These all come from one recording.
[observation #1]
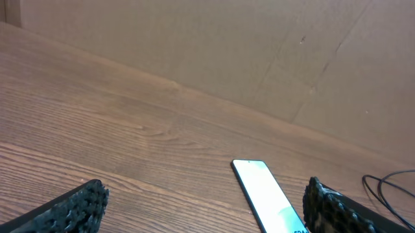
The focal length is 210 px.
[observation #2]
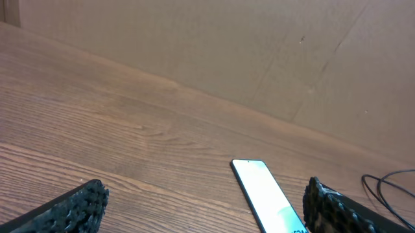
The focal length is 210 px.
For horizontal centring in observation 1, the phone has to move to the left.
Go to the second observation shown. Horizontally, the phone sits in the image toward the right.
